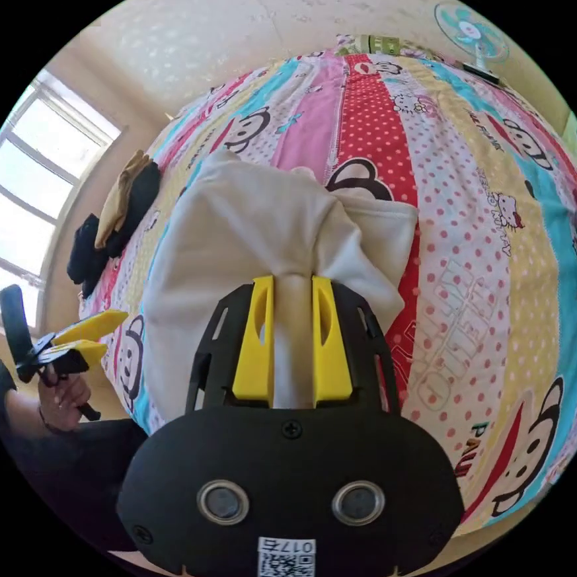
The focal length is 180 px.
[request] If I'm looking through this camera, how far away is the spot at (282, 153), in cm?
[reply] 28.4 cm
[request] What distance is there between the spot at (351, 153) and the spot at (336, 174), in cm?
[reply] 5.1 cm
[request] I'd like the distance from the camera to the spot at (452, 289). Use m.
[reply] 0.139 m
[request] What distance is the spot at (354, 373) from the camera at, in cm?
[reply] 6.6 cm
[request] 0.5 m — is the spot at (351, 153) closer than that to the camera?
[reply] yes
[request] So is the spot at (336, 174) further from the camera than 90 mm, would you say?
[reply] yes
